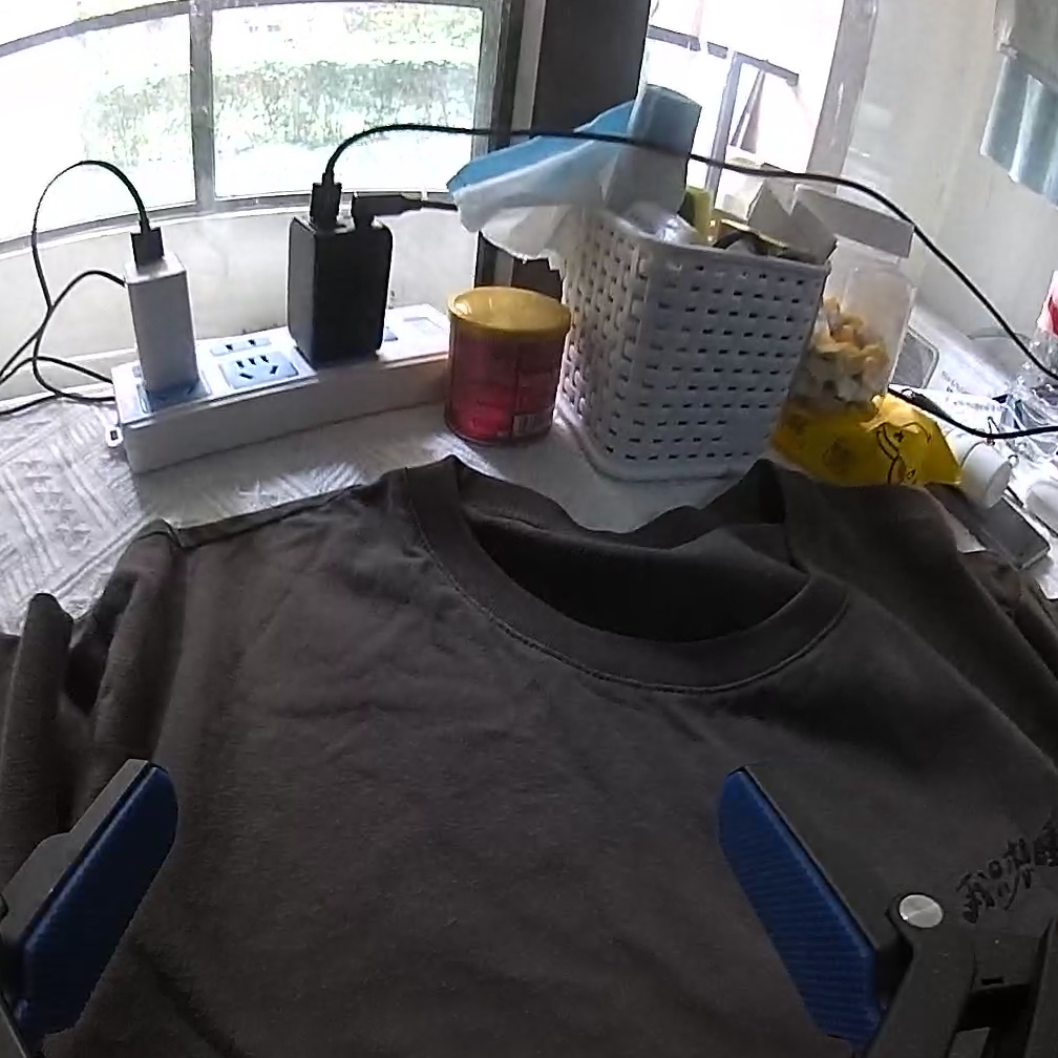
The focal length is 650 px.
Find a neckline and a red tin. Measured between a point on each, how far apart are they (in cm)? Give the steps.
Neckline: at (654, 617), depth ≈ 20.8 cm
Red tin: at (507, 365), depth ≈ 26.6 cm
Difference in the image plane ≈ 11.4 cm
Depth difference = 26.6 − 20.8 = 5.8 cm
Straight-line distance = √(difference in the image plane² + depth difference²) = √(11.4² + 5.8²) = 12.8 cm
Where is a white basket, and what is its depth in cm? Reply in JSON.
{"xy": [685, 355], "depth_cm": 23.7}
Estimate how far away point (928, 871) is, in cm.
14.7
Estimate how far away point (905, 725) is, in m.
0.177
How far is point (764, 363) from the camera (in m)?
0.247
